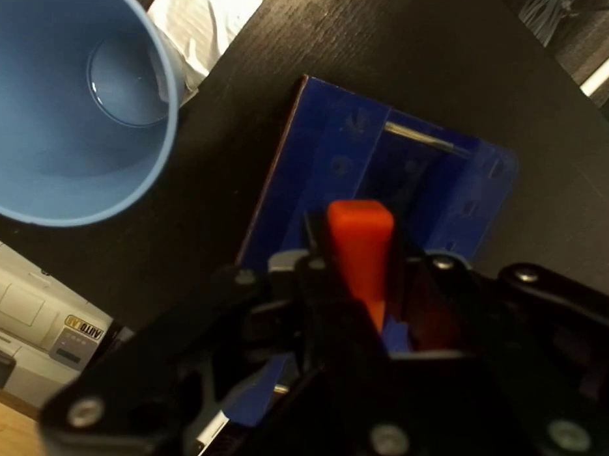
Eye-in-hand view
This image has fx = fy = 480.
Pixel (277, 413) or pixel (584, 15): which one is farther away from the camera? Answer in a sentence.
Of pixel (277, 413) and pixel (584, 15), the more distant from the viewpoint is pixel (584, 15).
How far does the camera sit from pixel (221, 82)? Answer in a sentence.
The distance from the camera to pixel (221, 82) is 0.328 m.
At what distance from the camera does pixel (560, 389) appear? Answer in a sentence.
Pixel (560, 389) is at a depth of 0.078 m.
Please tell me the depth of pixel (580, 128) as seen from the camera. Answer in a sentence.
In this image, the depth of pixel (580, 128) is roughly 0.347 m.
